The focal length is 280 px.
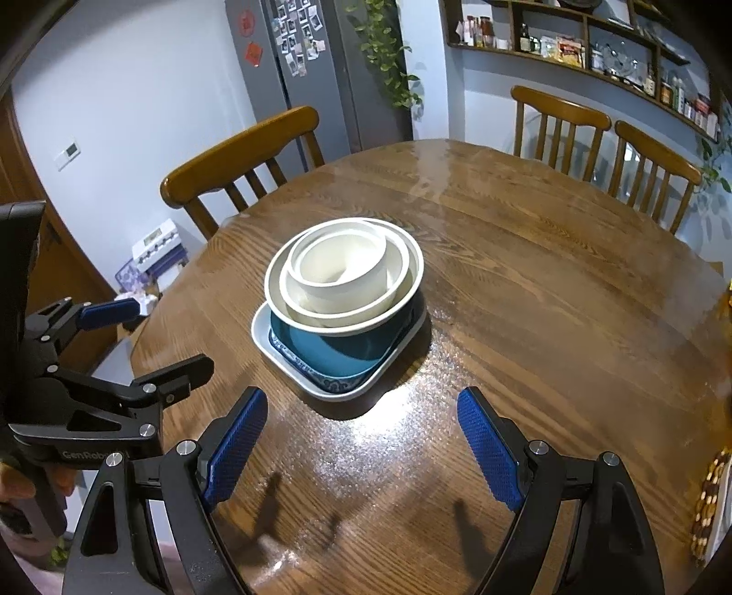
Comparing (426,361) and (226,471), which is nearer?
(226,471)

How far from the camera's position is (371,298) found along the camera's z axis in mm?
218

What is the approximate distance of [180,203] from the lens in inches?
17.34

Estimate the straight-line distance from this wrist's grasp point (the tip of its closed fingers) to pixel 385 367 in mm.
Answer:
100

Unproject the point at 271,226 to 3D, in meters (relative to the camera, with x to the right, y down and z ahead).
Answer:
(-0.155, -0.147, 0.439)

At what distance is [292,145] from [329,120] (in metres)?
0.39

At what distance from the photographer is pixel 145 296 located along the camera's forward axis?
1299 mm

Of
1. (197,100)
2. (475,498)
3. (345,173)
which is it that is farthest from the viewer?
(197,100)

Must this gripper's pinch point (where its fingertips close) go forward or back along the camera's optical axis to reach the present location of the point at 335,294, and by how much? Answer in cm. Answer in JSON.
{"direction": "forward", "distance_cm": 8.1}

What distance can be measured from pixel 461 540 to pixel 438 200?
17.38 inches

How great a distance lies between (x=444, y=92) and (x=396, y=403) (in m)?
1.43

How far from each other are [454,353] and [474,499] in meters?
0.13

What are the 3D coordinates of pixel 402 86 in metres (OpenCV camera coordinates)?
(0.195, -1.136, 1.063)

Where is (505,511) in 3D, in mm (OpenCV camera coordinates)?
(108, 151, 157)

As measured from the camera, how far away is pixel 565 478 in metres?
0.06

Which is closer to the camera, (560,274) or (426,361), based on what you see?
(426,361)

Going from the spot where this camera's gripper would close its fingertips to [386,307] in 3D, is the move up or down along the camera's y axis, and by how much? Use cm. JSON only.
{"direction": "up", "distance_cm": 4.1}

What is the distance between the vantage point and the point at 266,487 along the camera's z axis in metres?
0.20

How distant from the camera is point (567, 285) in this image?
277 mm

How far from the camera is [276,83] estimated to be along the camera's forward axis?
1.08 metres

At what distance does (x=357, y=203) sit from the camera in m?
0.44

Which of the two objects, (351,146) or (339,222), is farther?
(351,146)

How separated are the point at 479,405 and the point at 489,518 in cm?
13.9

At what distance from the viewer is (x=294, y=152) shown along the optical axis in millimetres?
1403

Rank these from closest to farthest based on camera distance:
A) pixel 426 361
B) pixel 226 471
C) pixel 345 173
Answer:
pixel 226 471 → pixel 426 361 → pixel 345 173

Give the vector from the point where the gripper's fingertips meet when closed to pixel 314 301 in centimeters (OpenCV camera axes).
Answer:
(-4.0, -4.7, 8.9)

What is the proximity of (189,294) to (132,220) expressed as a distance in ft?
5.02
